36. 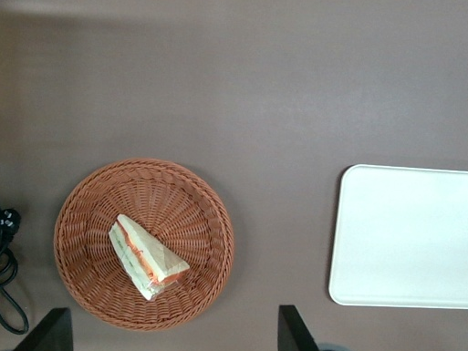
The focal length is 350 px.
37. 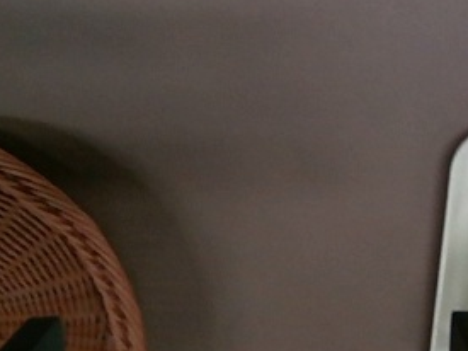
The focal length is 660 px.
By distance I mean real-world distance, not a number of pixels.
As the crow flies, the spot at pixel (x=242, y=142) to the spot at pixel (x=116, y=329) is 13.8 cm.
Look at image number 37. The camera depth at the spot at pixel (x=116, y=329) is 43.0 cm.
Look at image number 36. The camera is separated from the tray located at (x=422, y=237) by 66.3 cm.
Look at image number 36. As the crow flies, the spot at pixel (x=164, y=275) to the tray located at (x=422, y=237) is 48.0 cm.
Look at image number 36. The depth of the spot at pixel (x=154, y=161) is 55.2 cm.
